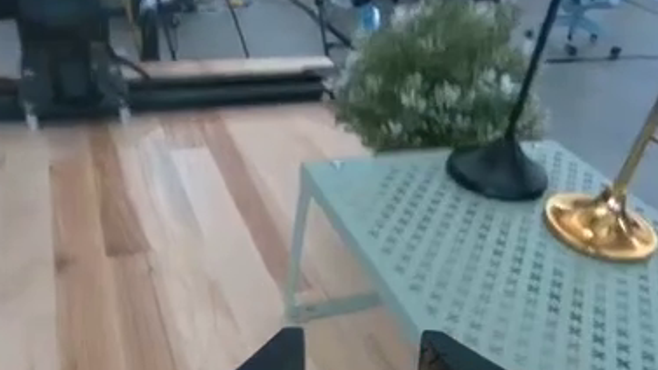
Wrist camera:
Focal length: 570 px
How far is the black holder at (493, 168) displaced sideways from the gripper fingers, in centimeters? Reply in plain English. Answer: The lateral offset of the black holder at (493, 168) from the gripper fingertips is 10.8 cm right.
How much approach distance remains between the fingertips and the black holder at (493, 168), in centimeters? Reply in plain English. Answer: Moving straight along its axis, the tool tip reaches the level of the black holder at (493, 168) after 26.8 cm.
